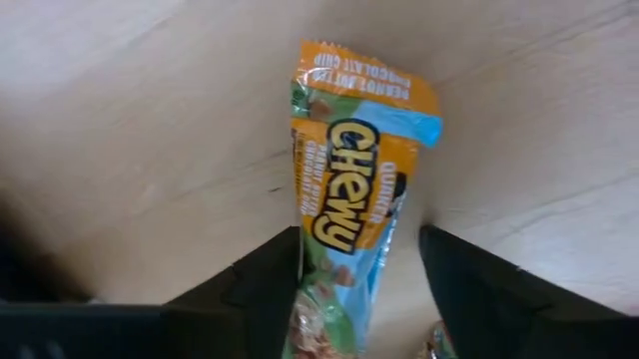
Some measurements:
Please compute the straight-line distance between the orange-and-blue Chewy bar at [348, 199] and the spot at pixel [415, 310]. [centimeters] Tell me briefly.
Straight line: 6.2 cm.
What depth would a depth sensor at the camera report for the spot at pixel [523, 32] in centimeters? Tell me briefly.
That's 7.6 cm.
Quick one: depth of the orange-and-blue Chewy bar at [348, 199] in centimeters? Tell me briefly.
Approximately 7.6 cm.
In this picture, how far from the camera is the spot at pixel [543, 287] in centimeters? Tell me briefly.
Approximately 6.3 cm.
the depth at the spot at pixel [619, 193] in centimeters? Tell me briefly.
It's about 9.1 cm away.
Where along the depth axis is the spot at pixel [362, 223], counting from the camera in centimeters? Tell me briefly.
It's about 7.8 cm away.
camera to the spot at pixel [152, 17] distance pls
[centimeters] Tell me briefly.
That's 8.0 cm.
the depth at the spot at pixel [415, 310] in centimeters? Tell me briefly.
Its depth is about 11.4 cm.
